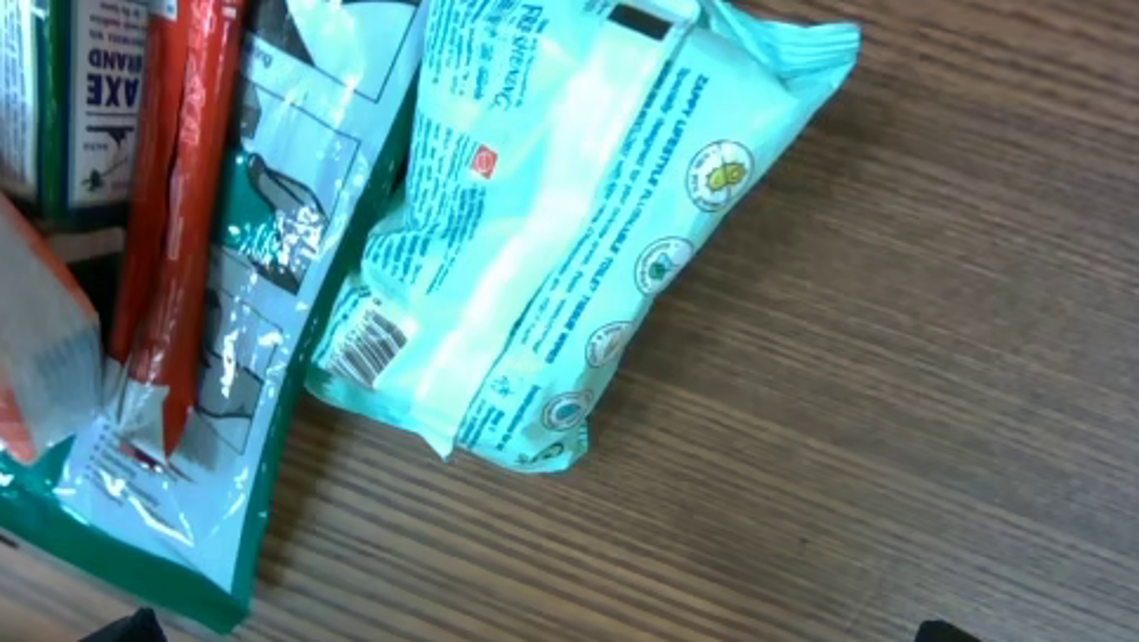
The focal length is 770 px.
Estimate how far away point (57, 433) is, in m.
0.193
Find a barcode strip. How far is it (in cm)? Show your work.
Pixel: (371, 343)
Endpoints: (347, 376), (388, 321)
Apparent size = sqrt((388 - 347)^2 + (376 - 321)^2) = 69 px
Actual size: about 1.6 cm
Depth = focal length * actual size / apparent size = 770 * 1.6 / 69 = 17.9 cm
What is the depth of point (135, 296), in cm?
18.5
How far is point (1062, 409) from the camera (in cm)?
16.5
